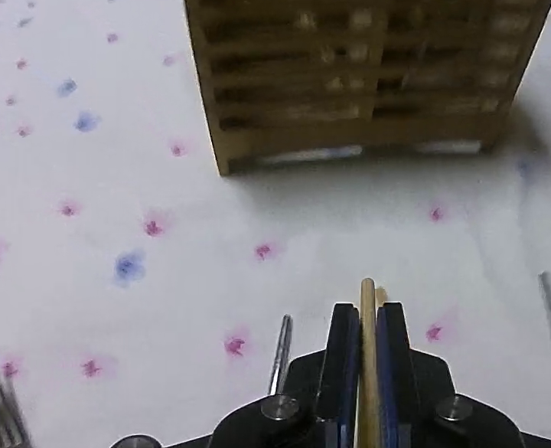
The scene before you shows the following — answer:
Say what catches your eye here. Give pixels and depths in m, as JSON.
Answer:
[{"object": "wooden slatted utensil holder", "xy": [370, 40], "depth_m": 0.166}]

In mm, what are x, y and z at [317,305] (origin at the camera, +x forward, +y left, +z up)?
(180, -16, -31)

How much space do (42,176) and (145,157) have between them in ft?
0.190

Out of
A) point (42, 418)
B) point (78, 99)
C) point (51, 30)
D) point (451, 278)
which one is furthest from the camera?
point (51, 30)

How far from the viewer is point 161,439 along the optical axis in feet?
0.499

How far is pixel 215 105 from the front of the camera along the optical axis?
0.187m

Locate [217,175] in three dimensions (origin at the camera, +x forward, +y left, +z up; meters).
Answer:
(0.219, 0.027, 0.022)

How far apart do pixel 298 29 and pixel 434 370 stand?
125mm

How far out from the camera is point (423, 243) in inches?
7.59

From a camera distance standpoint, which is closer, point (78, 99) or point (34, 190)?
point (34, 190)

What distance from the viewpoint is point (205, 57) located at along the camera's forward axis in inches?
6.61

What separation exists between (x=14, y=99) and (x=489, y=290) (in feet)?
0.941

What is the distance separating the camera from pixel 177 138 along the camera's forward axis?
9.18 inches

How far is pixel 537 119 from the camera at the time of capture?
0.235m

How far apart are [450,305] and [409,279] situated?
0.020m

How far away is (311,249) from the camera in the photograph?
0.638ft

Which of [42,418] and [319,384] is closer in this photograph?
[319,384]

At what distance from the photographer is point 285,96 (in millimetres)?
187
